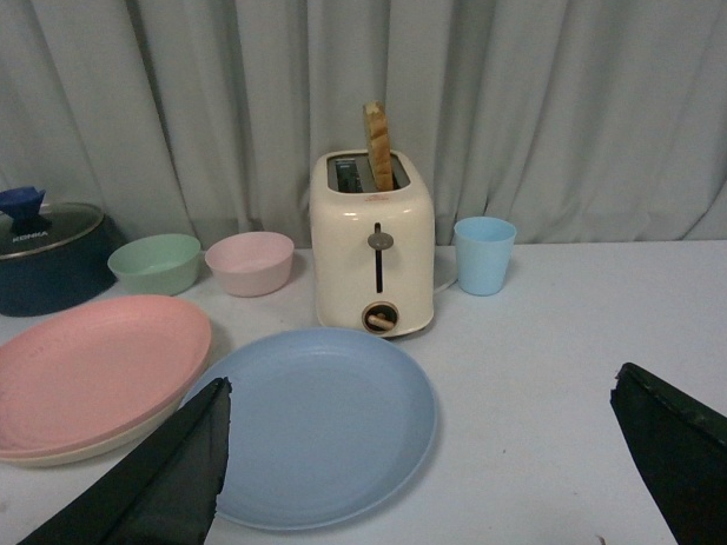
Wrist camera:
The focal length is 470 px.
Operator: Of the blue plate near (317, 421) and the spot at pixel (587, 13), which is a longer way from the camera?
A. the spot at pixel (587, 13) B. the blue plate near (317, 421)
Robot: A
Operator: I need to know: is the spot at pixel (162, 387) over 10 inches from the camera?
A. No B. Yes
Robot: B
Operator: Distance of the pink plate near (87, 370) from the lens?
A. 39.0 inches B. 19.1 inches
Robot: B
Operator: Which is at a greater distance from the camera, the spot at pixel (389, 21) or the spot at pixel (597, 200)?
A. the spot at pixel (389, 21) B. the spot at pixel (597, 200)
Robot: B
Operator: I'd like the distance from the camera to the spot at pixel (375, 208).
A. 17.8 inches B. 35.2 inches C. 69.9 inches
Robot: A
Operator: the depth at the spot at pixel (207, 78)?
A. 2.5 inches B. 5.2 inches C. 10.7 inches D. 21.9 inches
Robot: D
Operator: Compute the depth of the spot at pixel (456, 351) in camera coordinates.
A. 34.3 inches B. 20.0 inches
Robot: B
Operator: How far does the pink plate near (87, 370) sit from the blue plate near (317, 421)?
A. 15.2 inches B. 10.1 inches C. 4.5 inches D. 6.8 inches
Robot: B
